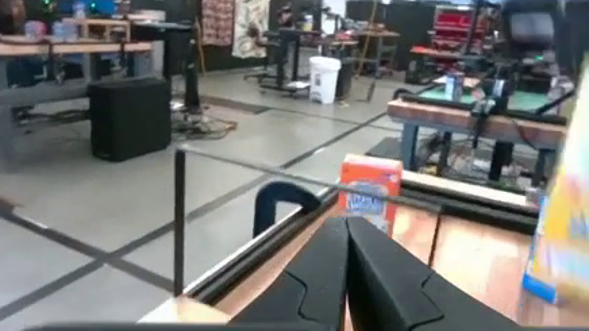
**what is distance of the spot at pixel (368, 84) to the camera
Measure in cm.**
539.1 centimeters.

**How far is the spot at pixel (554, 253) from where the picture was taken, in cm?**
Approximately 23.1 centimeters.

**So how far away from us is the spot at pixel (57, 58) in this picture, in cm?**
Looks like 364.2 centimeters.

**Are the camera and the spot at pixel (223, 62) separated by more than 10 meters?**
No.

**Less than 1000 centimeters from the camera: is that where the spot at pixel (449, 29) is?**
Yes.

